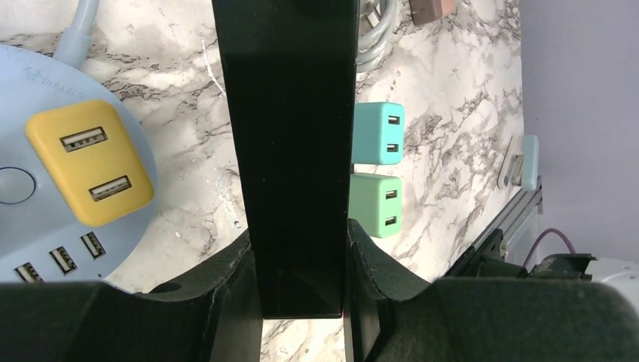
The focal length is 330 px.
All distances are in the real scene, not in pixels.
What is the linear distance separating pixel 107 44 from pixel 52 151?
0.313 ft

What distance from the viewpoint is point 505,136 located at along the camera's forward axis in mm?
548

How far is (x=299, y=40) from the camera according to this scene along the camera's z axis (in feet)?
0.236

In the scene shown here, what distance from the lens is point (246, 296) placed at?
0.090 m

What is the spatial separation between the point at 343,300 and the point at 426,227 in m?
0.307

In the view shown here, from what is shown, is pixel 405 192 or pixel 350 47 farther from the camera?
pixel 405 192

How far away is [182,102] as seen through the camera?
7.70 inches

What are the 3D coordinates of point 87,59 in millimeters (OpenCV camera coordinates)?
(-119, -63, 163)

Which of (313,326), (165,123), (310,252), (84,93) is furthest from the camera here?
(313,326)

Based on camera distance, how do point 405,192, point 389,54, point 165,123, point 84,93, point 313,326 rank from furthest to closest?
point 405,192 → point 389,54 → point 313,326 → point 165,123 → point 84,93

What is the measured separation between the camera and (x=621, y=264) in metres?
0.384

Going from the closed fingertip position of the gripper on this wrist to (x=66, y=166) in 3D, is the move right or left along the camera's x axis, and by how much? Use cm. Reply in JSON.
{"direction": "left", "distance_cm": 7.5}

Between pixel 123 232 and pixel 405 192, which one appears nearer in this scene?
pixel 123 232

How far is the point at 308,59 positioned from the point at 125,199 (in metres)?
0.087

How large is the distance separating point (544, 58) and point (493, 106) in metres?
0.179

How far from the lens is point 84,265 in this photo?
5.75 inches

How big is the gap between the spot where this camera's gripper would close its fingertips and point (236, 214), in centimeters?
9.4

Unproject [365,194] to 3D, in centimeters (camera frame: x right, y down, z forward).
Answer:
(2.9, 0.6, 21.7)

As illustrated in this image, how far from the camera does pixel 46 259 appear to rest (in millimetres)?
137

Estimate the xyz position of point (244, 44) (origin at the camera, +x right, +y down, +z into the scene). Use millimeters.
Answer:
(-17, -31, 72)

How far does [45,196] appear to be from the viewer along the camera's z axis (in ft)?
0.441

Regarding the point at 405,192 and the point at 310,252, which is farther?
the point at 405,192

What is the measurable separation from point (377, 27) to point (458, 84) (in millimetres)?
229

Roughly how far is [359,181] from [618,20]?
56.2 centimetres

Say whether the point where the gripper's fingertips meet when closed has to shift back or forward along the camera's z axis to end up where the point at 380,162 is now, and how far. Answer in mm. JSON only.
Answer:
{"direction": "forward", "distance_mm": 60}

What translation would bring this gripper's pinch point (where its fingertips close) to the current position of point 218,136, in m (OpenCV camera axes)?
(-0.061, -0.050, 0.064)

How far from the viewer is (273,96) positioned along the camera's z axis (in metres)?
0.079
